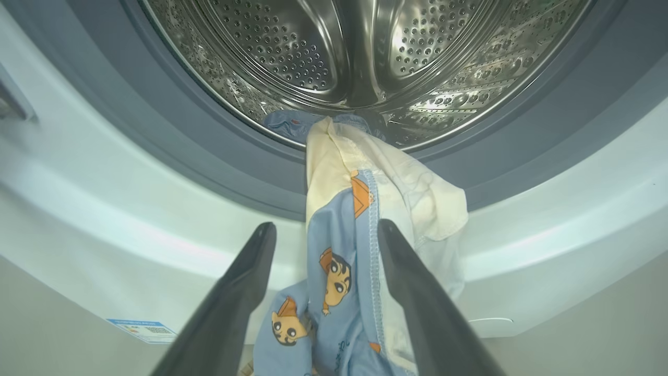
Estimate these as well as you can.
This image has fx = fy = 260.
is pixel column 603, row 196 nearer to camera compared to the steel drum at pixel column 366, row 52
Yes.

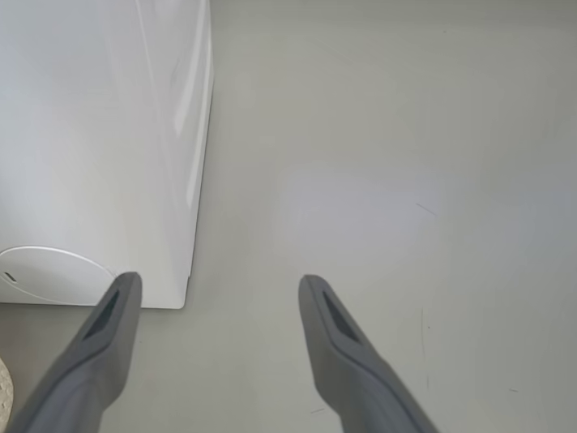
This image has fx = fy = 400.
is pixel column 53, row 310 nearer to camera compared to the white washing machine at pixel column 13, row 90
No.

